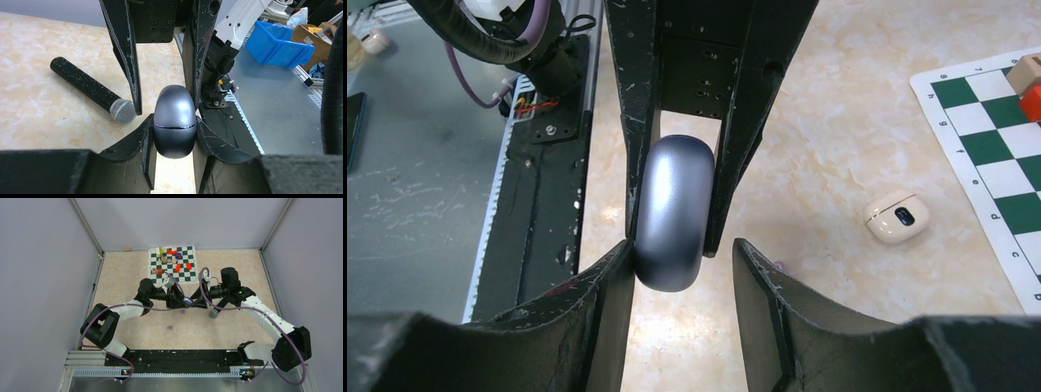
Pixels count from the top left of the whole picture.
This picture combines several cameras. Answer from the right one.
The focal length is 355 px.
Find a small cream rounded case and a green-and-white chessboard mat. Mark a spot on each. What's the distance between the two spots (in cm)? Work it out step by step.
Small cream rounded case: pixel (898, 218), depth ≈ 32.3 cm
Green-and-white chessboard mat: pixel (994, 148), depth ≈ 35.5 cm
Offset in the image plane ≈ 13.7 cm
Depth offset = 35.5 - 32.3 = 3.2 cm
Distance = √(offset in the image plane² + depth offset²) = √(13.7² + 3.2²) = 14.1 cm
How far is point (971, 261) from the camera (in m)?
0.317
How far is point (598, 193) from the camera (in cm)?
43.0
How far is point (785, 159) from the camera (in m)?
0.399
